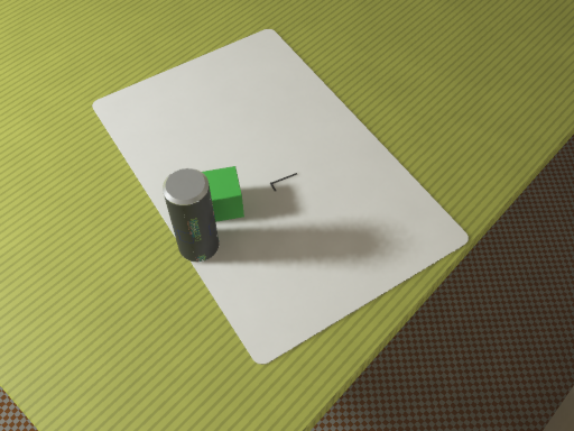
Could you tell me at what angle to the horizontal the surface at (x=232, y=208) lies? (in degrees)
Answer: 90°
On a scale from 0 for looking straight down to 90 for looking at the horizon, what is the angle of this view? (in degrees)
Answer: 35°
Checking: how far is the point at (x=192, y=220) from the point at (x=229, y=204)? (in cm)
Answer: 9.9cm
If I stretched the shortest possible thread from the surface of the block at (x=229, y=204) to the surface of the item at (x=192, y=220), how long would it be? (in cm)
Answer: 1.0cm
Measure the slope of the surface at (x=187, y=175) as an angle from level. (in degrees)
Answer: 1°
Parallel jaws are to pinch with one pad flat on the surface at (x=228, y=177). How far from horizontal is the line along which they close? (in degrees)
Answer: 90°
